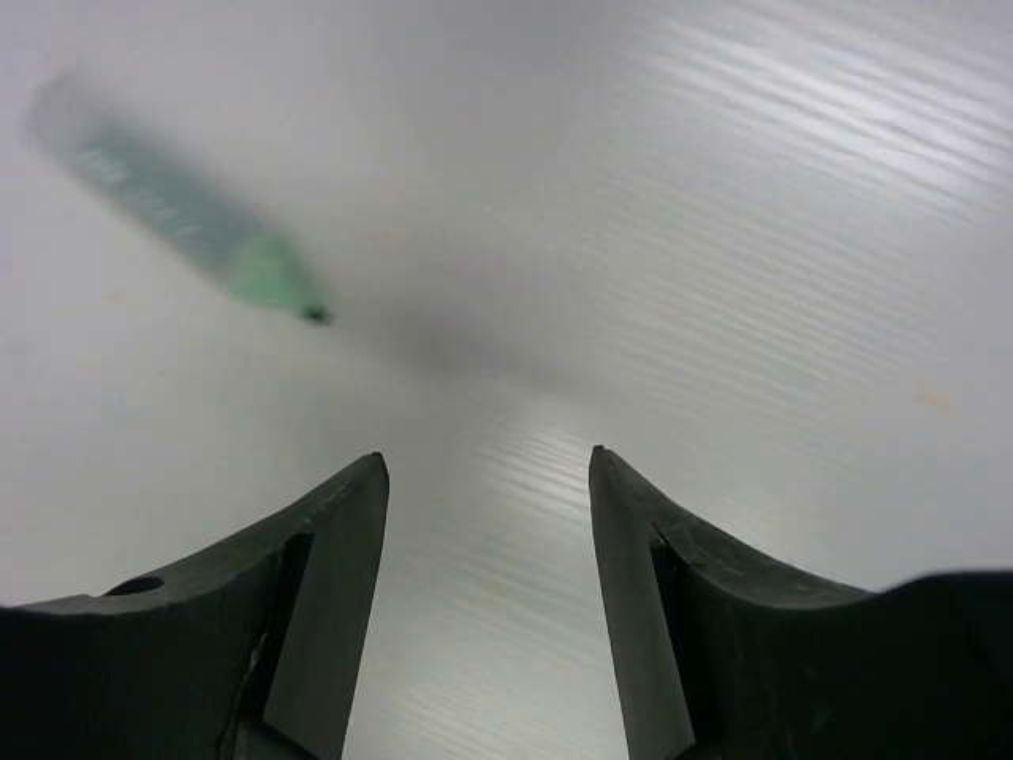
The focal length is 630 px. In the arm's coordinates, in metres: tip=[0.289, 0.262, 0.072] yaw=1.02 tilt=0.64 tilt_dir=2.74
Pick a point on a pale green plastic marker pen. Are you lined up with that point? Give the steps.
Pale green plastic marker pen: at (72, 122)
Spot straight below the gripper: (511, 407)
Gap right in the image ≈ -0.130 m
Gap up in the image ≈ 0.088 m
Image right, in the arm's axes = (cos(yaw), sin(yaw)) = (cos(1.02), sin(1.02)) = (0.523, 0.852)
Image up, in the arm's axes = (-sin(yaw), cos(yaw)) = (-0.852, 0.523)
Move = gap right × image right + gap up × image up = -0.130 × (0.523, 0.852) + 0.088 × (-0.852, 0.523) = (-0.143, -0.065) m
Target = tip + move = (0.289, 0.262) + (-0.143, -0.065) = (0.146, 0.197) m
Length of the move = √((-0.143)² + (-0.065)²) = 0.157 m
Lined up (within 0.02 m)? 0.157 ≥ 0.02, so no
